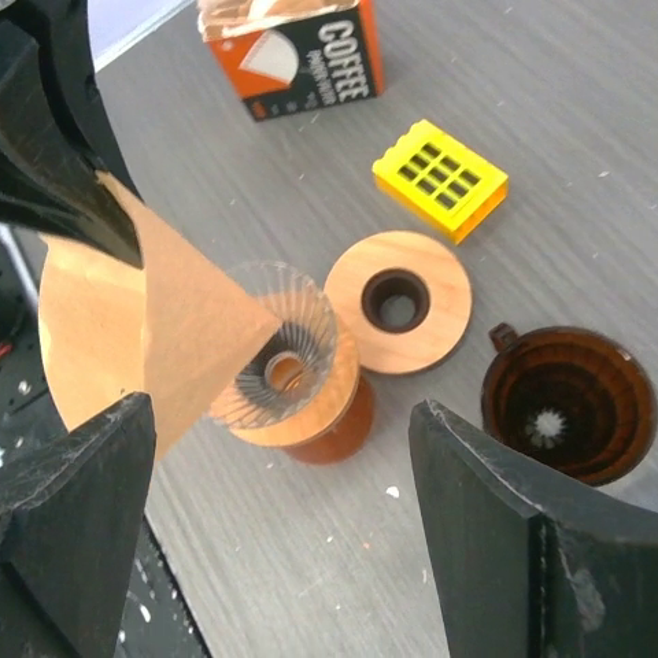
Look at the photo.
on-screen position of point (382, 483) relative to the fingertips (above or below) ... Below
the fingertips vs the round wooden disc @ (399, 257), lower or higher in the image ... Lower
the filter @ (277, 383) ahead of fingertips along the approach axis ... 143mm
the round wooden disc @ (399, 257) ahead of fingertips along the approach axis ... 285mm
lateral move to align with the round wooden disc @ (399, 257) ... Right 93mm
